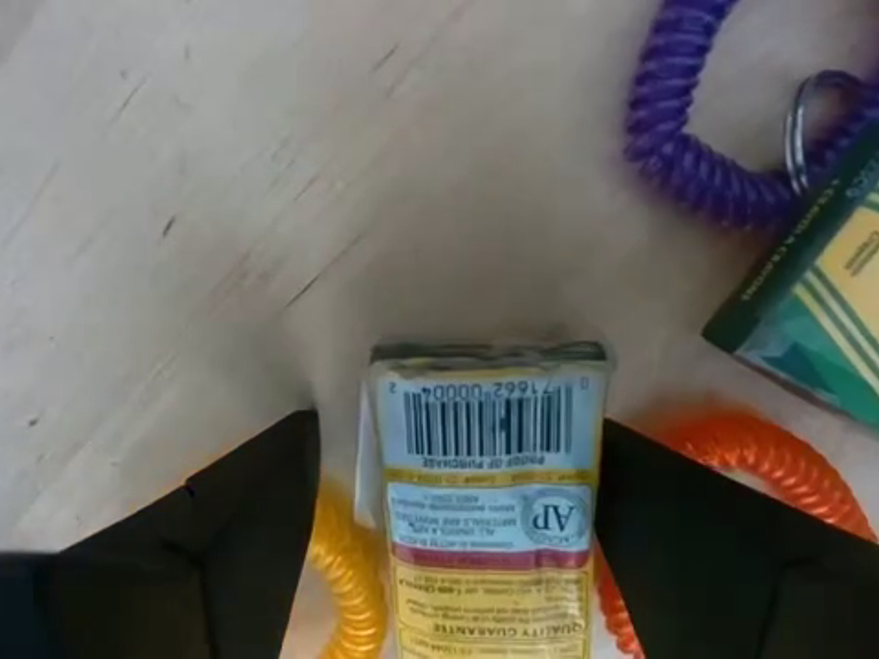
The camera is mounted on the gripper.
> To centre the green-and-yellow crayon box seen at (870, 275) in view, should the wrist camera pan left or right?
right
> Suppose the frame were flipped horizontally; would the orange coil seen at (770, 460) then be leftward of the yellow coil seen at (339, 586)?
yes
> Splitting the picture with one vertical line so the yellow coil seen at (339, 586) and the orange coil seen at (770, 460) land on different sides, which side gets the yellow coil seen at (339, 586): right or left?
left
